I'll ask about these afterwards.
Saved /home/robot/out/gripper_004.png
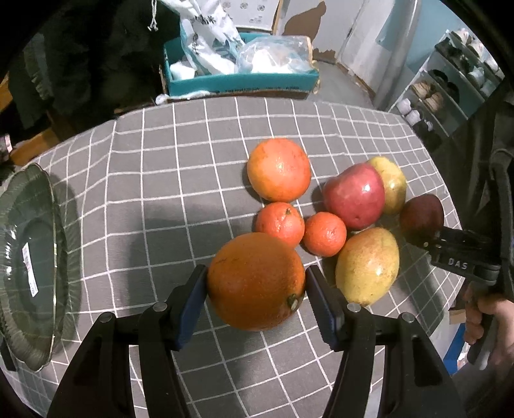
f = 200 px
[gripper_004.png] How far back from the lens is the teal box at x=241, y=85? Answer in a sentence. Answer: The teal box at x=241, y=85 has a depth from the camera of 34.3 cm.
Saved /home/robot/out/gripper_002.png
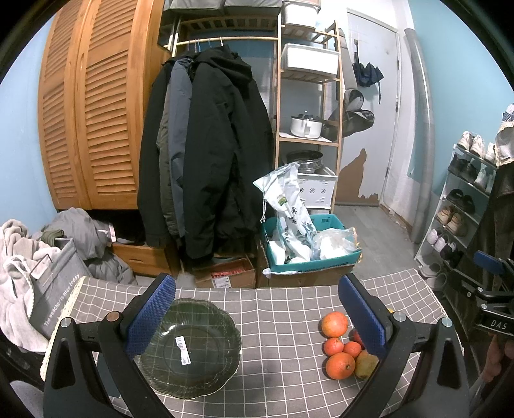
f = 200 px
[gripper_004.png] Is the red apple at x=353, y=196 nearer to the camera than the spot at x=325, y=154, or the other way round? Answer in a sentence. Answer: Between the red apple at x=353, y=196 and the spot at x=325, y=154, the nearer to the camera turns out to be the red apple at x=353, y=196.
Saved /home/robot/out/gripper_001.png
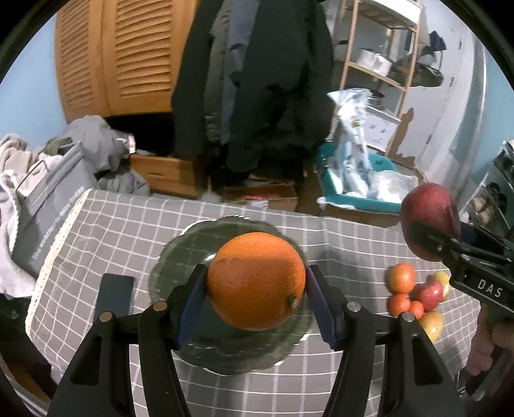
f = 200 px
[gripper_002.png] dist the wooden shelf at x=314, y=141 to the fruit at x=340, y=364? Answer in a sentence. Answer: The vector from the wooden shelf at x=314, y=141 to the fruit at x=340, y=364 has a length of 81.2 cm.
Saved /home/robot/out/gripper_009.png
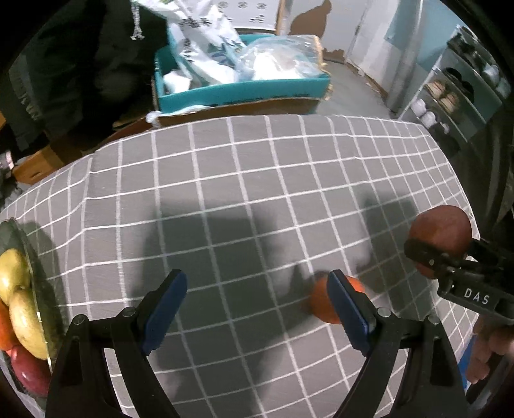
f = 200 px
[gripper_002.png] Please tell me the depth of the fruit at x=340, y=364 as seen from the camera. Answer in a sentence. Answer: The camera sees the fruit at x=340, y=364 at a depth of 28.0 cm.
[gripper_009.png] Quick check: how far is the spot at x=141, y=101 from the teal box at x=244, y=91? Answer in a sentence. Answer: Going straight from the spot at x=141, y=101 to the teal box at x=244, y=91 covers 51.1 cm.
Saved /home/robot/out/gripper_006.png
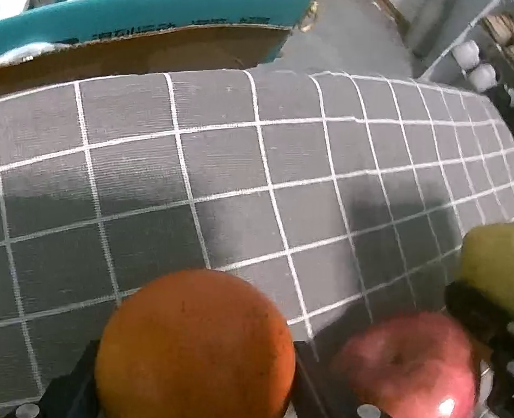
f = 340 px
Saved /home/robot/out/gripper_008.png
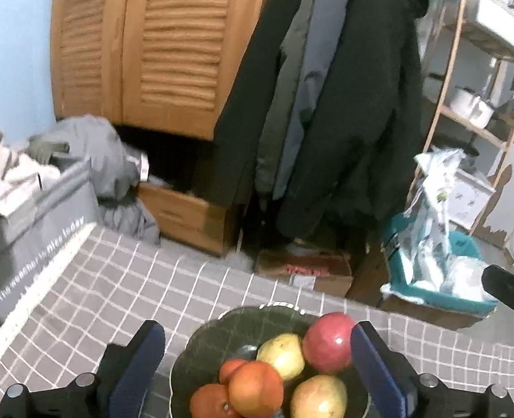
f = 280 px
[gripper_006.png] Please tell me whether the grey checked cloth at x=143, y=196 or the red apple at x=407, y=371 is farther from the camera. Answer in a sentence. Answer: Between the red apple at x=407, y=371 and the grey checked cloth at x=143, y=196, the one that lies farther from the camera is the grey checked cloth.
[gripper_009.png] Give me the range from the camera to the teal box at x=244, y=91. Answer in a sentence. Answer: The teal box at x=244, y=91 has a depth from the camera of 30.0 cm.
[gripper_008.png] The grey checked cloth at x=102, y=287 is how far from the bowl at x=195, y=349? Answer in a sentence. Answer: distance from the bowl at x=195, y=349 to the grey checked cloth at x=102, y=287 is roughly 19.5 cm
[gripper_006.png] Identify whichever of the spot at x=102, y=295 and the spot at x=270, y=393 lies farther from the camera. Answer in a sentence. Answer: Comparing the spot at x=270, y=393 and the spot at x=102, y=295, the more distant object is the spot at x=102, y=295.
